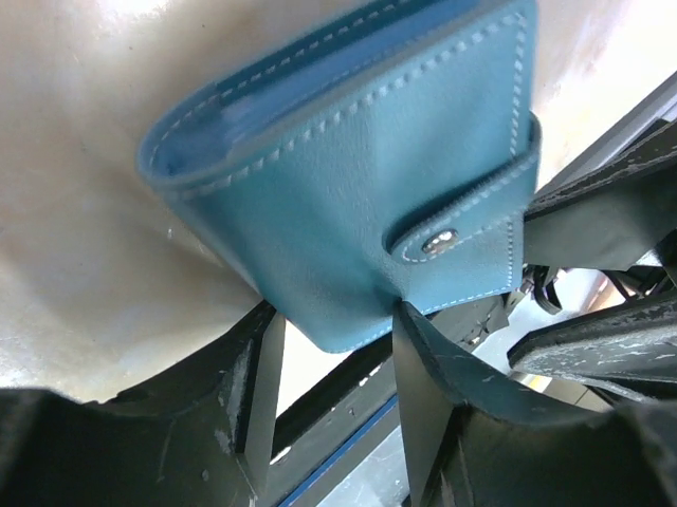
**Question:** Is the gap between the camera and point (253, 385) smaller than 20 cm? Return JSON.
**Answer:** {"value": true}

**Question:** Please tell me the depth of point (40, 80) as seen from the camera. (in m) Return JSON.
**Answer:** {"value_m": 0.071}

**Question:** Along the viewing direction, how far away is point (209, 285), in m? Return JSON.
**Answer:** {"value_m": 0.126}

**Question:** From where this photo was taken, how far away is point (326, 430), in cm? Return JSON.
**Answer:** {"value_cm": 25.8}

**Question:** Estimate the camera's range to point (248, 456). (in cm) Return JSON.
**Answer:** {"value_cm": 8.9}

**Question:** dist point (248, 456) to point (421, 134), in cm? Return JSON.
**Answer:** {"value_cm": 7.2}

